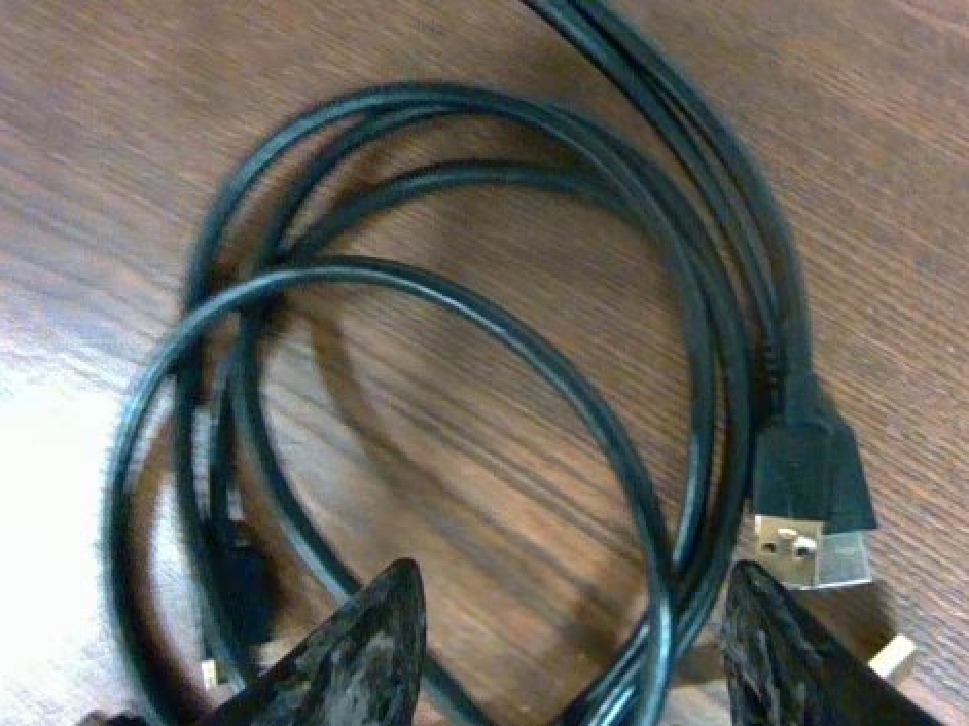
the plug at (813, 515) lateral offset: 49 millimeters to the right
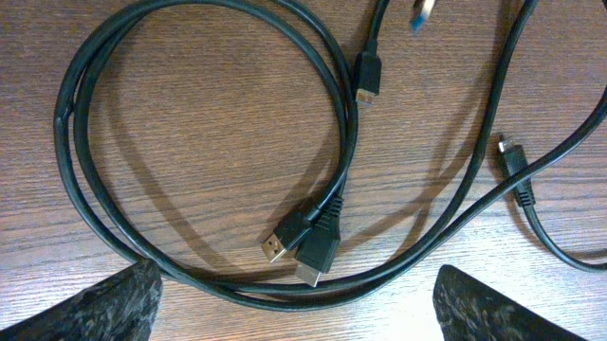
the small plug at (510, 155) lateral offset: 130 millimeters to the right
